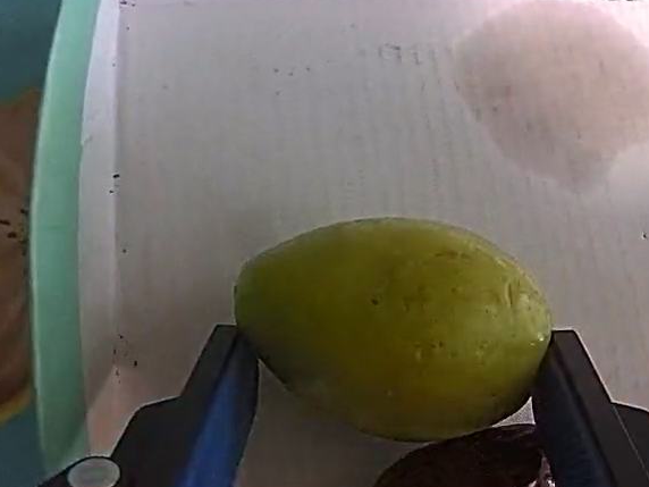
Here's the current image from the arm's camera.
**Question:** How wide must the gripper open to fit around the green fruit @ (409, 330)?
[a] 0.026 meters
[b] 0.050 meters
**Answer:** b

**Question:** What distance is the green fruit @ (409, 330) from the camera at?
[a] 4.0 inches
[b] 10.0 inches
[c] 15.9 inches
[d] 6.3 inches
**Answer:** a

